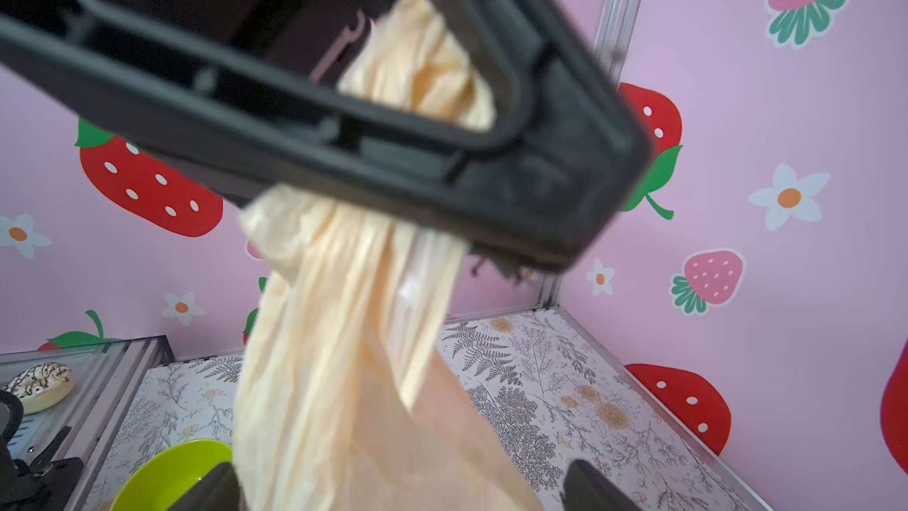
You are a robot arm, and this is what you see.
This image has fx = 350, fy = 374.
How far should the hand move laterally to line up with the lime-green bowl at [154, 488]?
25.1 centimetres left or so.
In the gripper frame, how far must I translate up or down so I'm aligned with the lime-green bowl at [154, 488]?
The gripper should go 25.1 centimetres down.
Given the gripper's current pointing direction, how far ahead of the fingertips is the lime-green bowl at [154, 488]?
The lime-green bowl at [154, 488] is 17.3 centimetres ahead.
